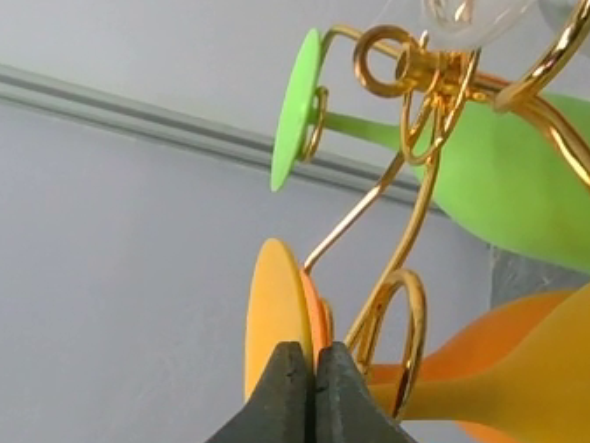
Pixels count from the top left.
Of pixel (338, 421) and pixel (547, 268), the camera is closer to pixel (338, 421).
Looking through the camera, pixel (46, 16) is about 28.8 in away.
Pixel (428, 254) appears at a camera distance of 36.1 in.
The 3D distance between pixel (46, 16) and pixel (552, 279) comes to 21.4 in.
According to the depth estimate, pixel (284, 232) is 34.4 in from the camera.
